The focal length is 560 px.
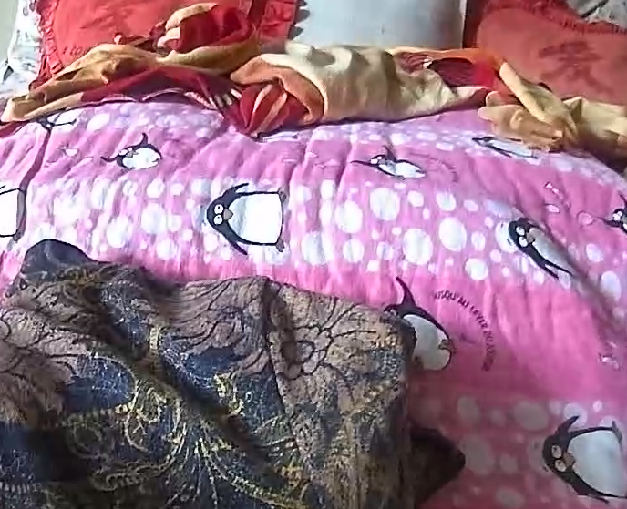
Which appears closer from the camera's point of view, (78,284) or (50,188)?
(78,284)

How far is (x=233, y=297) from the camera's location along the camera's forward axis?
265mm

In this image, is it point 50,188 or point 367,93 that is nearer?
point 50,188

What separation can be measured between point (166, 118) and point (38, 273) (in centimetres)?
20.8

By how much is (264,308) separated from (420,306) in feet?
0.341

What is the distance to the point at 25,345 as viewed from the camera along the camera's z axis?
23.9cm

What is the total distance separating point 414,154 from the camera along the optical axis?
16.20 inches

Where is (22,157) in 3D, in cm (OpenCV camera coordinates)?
(-23.4, -9.2, 41.8)

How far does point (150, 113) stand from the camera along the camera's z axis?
45.6 centimetres

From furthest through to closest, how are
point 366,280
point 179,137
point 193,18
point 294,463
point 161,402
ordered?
point 193,18, point 179,137, point 366,280, point 161,402, point 294,463

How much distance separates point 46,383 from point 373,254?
0.649 ft

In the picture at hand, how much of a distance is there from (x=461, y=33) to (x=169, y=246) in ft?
2.391

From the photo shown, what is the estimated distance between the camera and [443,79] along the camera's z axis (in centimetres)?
54.0

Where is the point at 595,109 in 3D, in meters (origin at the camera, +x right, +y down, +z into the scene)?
(0.310, -0.177, 0.558)

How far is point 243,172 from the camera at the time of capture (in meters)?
0.379

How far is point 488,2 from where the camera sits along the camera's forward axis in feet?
2.913

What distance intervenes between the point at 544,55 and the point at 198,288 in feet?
2.577

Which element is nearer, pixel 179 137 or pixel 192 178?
pixel 192 178

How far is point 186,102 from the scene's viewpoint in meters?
0.481

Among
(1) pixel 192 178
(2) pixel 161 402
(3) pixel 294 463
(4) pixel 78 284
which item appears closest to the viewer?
(3) pixel 294 463

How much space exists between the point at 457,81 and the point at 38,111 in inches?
15.56

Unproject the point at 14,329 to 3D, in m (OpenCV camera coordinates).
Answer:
(-0.147, 0.031, 0.248)

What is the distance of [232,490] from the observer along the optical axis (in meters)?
0.181
